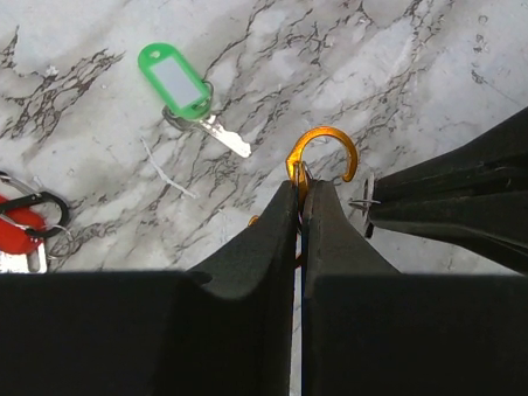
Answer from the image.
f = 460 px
Prompt: open gripper how much for the green key tag? Give it in inches. Digits only.
Response: 0.9

Prompt: What's your best estimate of how long the green key tag is? Give it in inches. Digits only.
Response: 2.0

Prompt: What distance is there between the green key tag @ (x=185, y=92) and the black carabiner @ (x=34, y=198)? Give it in inches. Digits only.
Response: 3.6

Prompt: what is distance of the black carabiner to the camera
Give it in inches. Digits only.
Response: 9.0

Prompt: How far does the camera sit from the green key tag? Give it in inches. Digits only.
Response: 9.5

